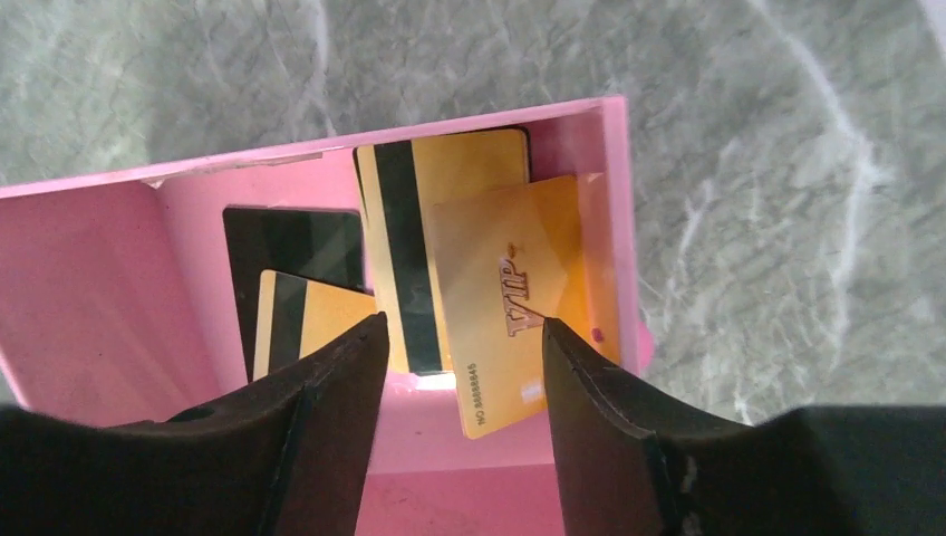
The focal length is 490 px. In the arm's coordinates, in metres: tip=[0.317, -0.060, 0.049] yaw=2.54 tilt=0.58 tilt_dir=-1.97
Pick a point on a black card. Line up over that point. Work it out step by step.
Black card: at (297, 242)
Where the gripper would land: (468, 313)
Gap right in the image ≈ -0.068 m
Gap up in the image ≈ 0.016 m
Image right, in the arm's axes = (cos(yaw), sin(yaw)) = (cos(2.54), sin(2.54)) = (-0.824, 0.566)
Image up, in the arm's axes = (-sin(yaw), cos(yaw)) = (-0.566, -0.824)
Move = gap right × image right + gap up × image up = -0.068 × (-0.824, 0.566) + 0.016 × (-0.566, -0.824) = (0.047, -0.052) m
Goal = tip + move = (0.317, -0.060) + (0.047, -0.052) = (0.364, -0.112) m
Length of the move = √(0.047² + (-0.052)²) = 0.070 m
Lined up before the move (within 0.02 m)? 0.070 ≥ 0.02, so no
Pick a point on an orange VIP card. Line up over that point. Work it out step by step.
Orange VIP card: at (507, 231)
Where the gripper would land: (468, 313)
Gap right in the image ≈ 0.011 m
Gap up in the image ≈ 0.026 m
Image right, in the arm's axes = (cos(yaw), sin(yaw)) = (cos(2.54), sin(2.54)) = (-0.824, 0.566)
Image up, in the arm's axes = (-sin(yaw), cos(yaw)) = (-0.566, -0.824)
Move = gap right × image right + gap up × image up = 0.011 × (-0.824, 0.566) + 0.026 × (-0.566, -0.824) = (-0.024, -0.015) m
Goal = tip + move = (0.317, -0.060) + (-0.024, -0.015) = (0.293, -0.075) m
Length of the move = √((-0.024)² + (-0.015)²) = 0.028 m
Lined up before the move (within 0.02 m)? 0.028 ≥ 0.02, so no
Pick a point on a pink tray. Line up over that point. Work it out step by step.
Pink tray: at (119, 334)
Where the gripper would land: (468, 313)
Gap right in the image ≈ -0.118 m
Gap up in the image ≈ -0.010 m
Image right, in the arm's axes = (cos(yaw), sin(yaw)) = (cos(2.54), sin(2.54)) = (-0.824, 0.566)
Image up, in the arm's axes = (-sin(yaw), cos(yaw)) = (-0.566, -0.824)
Move = gap right × image right + gap up × image up = -0.118 × (-0.824, 0.566) + (-0.010) × (-0.566, -0.824) = (0.103, -0.059) m
Goal = tip + move = (0.317, -0.060) + (0.103, -0.059) = (0.420, -0.119) m
Length of the move = √(0.103² + (-0.059)²) = 0.119 m
Lined up before the move (within 0.02 m)? 0.119 ≥ 0.02, so no
